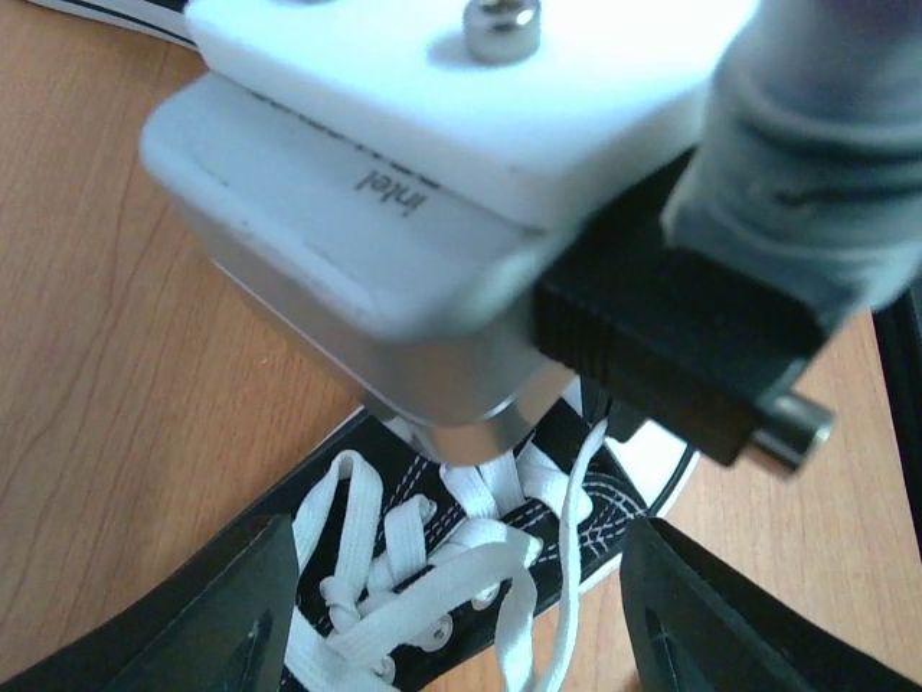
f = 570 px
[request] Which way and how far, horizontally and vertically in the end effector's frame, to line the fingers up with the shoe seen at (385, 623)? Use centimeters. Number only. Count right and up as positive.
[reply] [-1.6, -3.4]
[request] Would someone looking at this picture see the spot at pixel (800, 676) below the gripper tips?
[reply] yes
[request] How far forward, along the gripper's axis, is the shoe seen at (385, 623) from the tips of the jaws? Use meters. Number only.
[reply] 0.014
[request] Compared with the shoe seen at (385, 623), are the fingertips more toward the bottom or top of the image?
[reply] top
